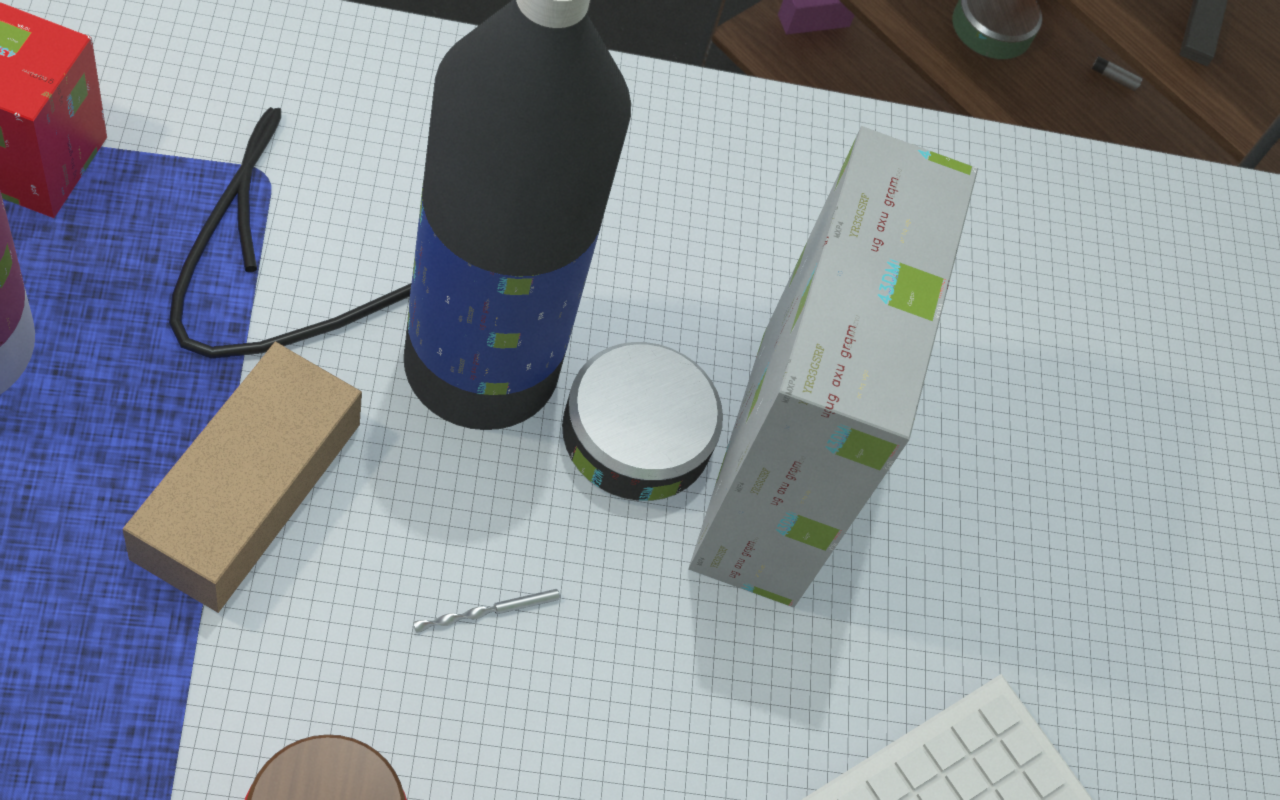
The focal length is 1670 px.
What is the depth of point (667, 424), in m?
0.899
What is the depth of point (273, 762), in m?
0.674
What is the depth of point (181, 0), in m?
1.024
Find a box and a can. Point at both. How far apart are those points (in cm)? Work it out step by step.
Box: pixel (243, 477), depth ≈ 83.4 cm
Can: pixel (641, 421), depth ≈ 89.7 cm
Difference in the image plane ≈ 20.0 cm
Depth difference = 89.7 - 83.4 = 6.3 cm
Total distance = √(difference in the image plane² + depth difference²) = √(20.0² + 6.3²) = 21.0 cm
